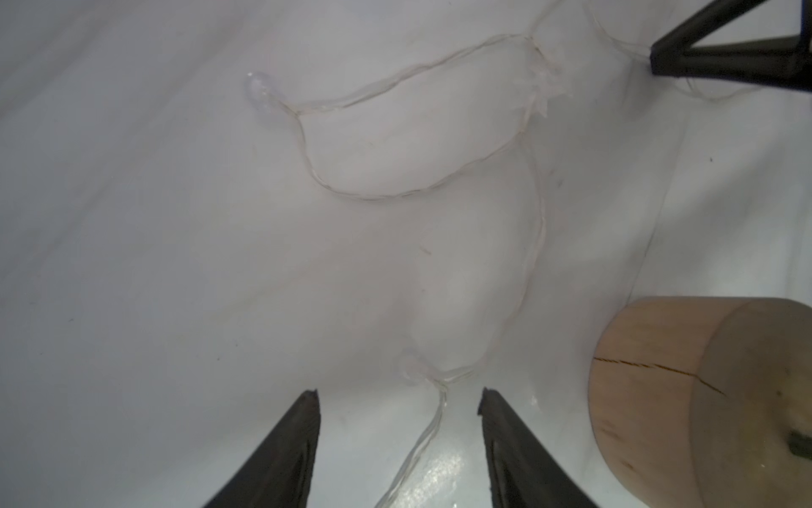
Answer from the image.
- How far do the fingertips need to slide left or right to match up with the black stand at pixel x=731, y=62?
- right by 182 millimeters
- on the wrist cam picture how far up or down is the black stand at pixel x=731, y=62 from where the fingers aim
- up by 103 millimeters
